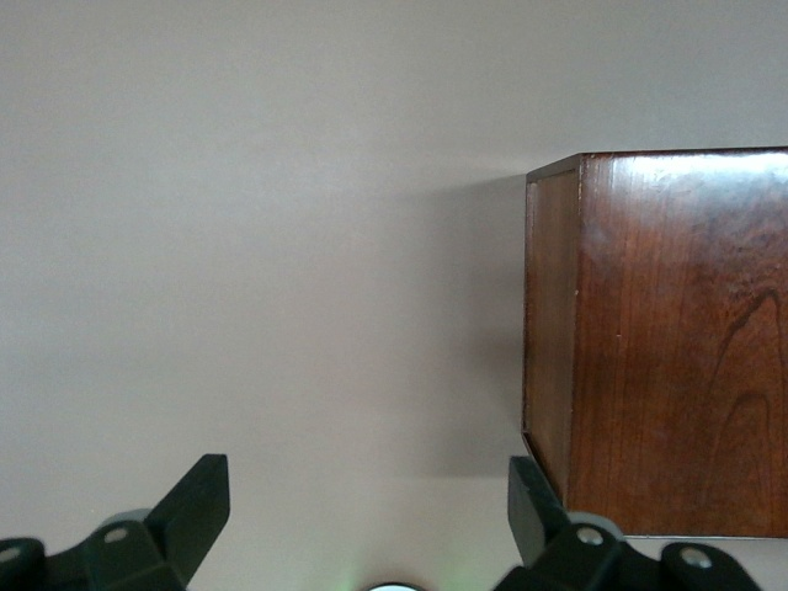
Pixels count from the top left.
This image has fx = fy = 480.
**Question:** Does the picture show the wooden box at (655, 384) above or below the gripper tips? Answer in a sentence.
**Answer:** In the picture, the wooden box at (655, 384) is above the gripper tips.

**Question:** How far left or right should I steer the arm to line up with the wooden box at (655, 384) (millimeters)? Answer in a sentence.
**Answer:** The arm's lateral step to align the jaws with the wooden box at (655, 384) is 232 mm to the right.

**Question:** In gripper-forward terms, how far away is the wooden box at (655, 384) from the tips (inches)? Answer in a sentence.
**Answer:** For the fingertips to be even with the wooden box at (655, 384), the arm must advance 9.5 in.

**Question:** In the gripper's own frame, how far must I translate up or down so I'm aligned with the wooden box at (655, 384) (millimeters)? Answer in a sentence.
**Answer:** The up/down move of the end effector in its own frame that lines it up with the wooden box at (655, 384) is 31 mm down.

